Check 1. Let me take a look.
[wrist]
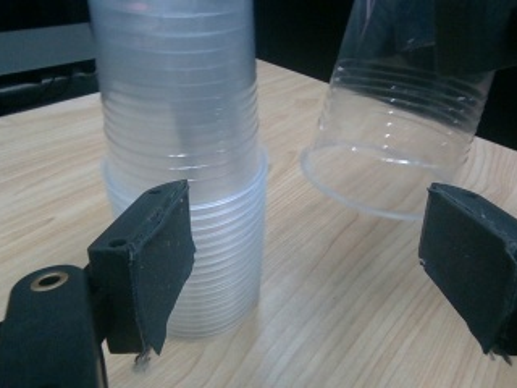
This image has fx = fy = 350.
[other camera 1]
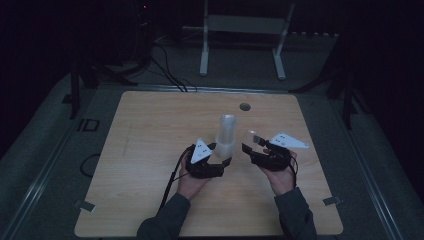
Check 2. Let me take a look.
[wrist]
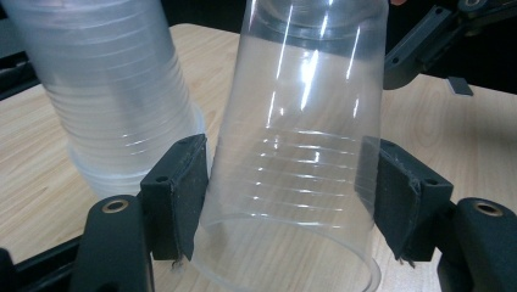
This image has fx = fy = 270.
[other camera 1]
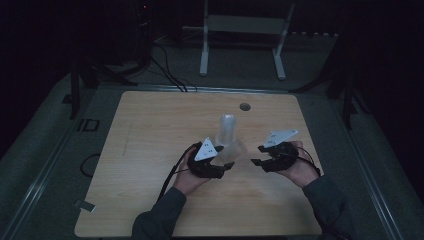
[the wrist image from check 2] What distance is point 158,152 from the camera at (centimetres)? 12.7 centimeters
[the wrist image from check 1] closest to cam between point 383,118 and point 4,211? point 383,118
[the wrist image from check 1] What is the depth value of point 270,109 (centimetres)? 42.3 centimeters
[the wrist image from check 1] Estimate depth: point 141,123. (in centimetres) 12.0 centimeters
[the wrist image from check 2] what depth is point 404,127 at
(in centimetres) 29.2 centimeters
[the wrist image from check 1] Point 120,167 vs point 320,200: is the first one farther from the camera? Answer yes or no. no
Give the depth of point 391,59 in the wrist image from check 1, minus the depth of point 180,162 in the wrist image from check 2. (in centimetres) 3.4 centimeters
